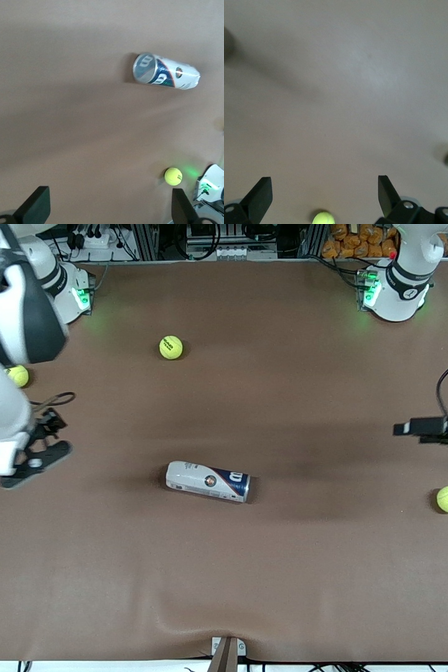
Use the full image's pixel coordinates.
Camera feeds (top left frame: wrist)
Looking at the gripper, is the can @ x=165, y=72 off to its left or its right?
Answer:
Right
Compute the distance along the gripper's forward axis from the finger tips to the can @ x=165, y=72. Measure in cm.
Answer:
35.9 cm
